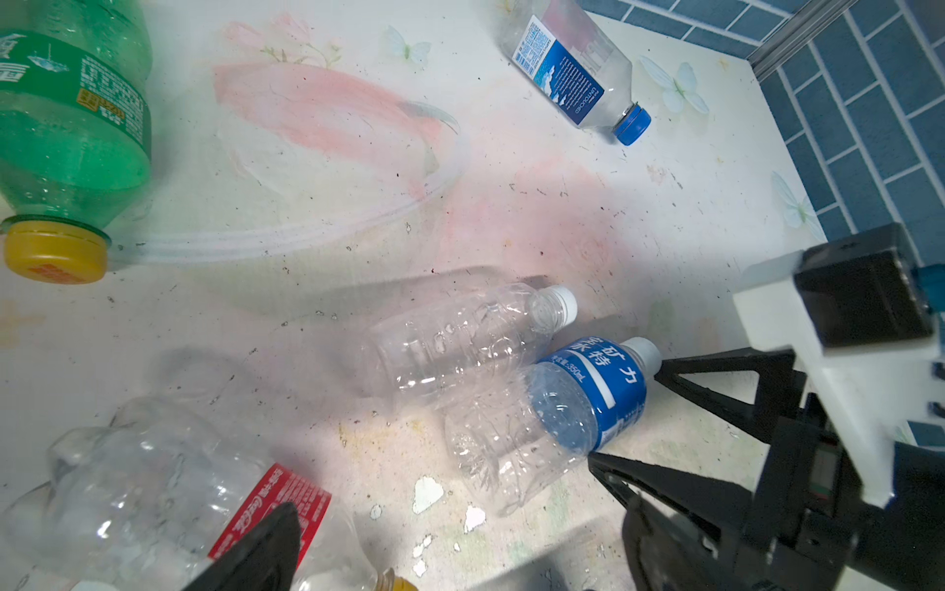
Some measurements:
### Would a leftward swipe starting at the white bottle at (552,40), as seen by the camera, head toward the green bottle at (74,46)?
Yes.

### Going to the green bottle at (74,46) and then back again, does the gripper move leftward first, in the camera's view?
Yes.

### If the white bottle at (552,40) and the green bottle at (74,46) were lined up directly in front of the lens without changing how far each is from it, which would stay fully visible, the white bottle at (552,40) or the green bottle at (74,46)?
The green bottle.

